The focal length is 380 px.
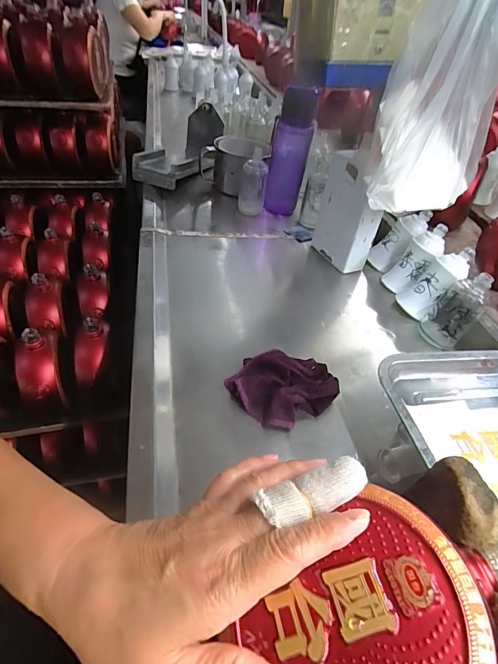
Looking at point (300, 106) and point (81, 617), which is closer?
point (81, 617)

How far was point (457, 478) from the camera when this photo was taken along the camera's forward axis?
0.235m

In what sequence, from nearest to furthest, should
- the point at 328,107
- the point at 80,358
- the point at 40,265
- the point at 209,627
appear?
the point at 209,627 → the point at 80,358 → the point at 40,265 → the point at 328,107

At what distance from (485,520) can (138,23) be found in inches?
102.76

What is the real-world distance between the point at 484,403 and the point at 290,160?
1.834 ft

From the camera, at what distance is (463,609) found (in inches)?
7.12

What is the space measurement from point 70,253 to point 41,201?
20.9 cm

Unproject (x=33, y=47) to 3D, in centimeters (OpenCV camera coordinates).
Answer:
(-45.3, -59.7, 79.1)

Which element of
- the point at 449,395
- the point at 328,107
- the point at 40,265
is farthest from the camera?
the point at 328,107

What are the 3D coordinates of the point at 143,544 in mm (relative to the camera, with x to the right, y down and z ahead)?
(-55, 111, 200)

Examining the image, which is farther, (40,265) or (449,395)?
(40,265)

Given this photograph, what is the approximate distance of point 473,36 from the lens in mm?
392

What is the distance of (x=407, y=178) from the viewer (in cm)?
46.6

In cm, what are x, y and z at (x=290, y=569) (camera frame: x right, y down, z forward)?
(1.9, 11.2, 18.0)

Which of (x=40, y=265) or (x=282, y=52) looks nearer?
(x=40, y=265)

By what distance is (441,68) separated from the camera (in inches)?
16.86

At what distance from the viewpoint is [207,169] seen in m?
0.928

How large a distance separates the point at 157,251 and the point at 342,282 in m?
0.334

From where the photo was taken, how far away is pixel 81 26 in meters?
0.834

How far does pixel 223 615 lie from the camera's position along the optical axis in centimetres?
17.2

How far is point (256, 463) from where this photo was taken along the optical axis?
9.89 inches

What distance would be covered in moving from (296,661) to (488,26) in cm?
56.3

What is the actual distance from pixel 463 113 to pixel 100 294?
616mm
